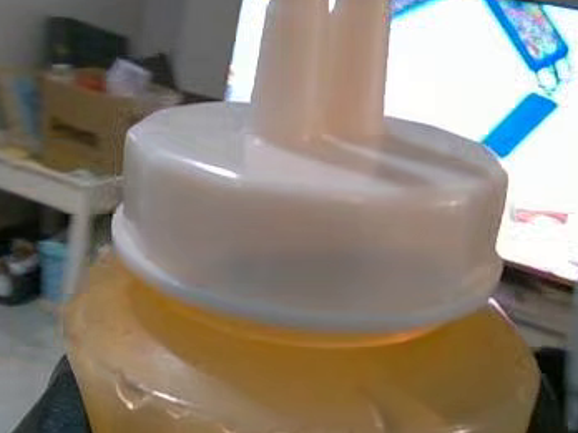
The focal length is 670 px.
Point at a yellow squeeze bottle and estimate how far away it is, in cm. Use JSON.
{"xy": [309, 385], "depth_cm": 5.9}
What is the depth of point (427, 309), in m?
0.061
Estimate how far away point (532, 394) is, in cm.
6.4
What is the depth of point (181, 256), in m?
0.060
